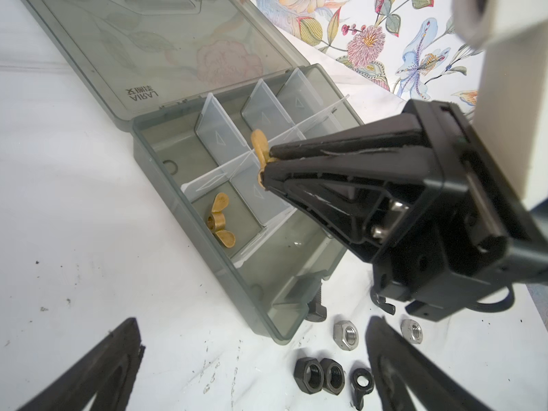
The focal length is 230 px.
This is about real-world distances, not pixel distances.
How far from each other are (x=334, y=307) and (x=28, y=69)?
0.365m

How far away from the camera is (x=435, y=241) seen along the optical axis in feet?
0.343

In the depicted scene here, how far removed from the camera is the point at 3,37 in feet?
0.578

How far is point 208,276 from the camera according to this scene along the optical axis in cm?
20.5

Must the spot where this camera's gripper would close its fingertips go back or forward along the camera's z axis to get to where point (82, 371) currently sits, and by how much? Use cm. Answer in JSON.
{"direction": "back", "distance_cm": 3.1}

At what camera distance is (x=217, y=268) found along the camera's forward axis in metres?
0.188

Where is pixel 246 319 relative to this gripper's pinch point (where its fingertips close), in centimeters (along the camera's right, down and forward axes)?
(-1.5, 4.3, 10.5)

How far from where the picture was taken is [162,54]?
0.255 metres

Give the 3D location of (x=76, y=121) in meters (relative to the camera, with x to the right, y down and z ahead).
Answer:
(-0.174, -0.069, 0.186)

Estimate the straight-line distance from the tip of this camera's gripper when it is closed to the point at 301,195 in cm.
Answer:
7.2

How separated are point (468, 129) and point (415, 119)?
2.4 cm

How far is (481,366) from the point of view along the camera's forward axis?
377 mm

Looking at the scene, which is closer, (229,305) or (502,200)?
(502,200)

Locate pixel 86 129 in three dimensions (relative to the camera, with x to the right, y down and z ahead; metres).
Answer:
(-0.166, -0.062, 0.188)

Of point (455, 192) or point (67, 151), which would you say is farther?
point (67, 151)

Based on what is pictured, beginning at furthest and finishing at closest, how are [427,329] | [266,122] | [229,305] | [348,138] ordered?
[427,329], [266,122], [229,305], [348,138]

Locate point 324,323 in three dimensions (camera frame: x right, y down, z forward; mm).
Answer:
(52, 117, 254)

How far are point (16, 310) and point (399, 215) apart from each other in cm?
22.8

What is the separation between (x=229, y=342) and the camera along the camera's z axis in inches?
7.71

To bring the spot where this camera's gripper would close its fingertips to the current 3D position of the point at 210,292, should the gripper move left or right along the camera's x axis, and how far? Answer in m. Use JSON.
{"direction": "left", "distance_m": 0.048}

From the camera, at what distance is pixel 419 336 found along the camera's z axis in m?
0.317

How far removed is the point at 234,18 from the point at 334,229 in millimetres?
376

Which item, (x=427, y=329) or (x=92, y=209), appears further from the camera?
(x=427, y=329)

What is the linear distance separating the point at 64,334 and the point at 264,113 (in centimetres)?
25.9

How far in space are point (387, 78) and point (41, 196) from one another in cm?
72.8

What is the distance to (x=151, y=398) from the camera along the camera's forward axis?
15.6 cm

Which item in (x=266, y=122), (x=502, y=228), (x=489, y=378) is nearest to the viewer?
(x=502, y=228)
